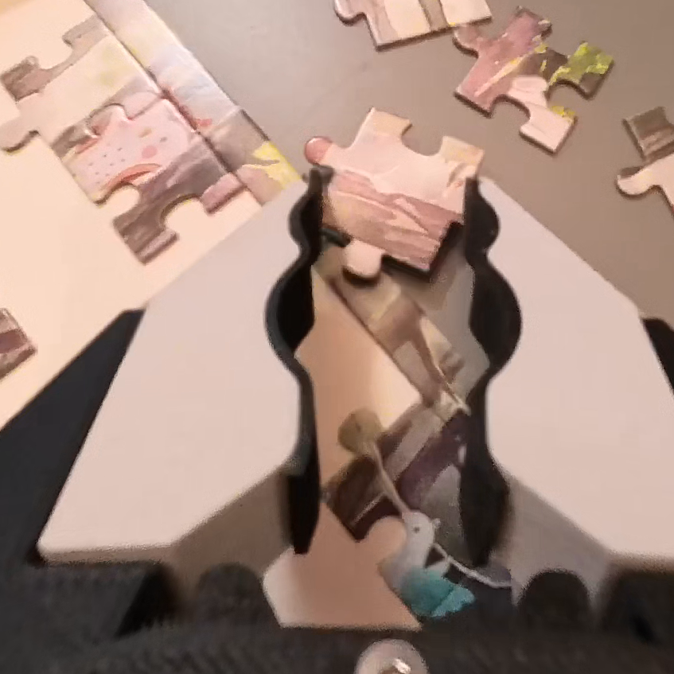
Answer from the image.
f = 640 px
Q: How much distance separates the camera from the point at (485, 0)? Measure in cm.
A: roughly 16.5 cm
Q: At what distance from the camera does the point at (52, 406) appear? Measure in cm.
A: roughly 8.4 cm
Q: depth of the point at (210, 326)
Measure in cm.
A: roughly 9.3 cm
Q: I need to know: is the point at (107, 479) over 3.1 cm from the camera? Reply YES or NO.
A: YES
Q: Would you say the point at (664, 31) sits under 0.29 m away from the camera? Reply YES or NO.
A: YES
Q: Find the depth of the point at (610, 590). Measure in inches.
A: roughly 2.6 in
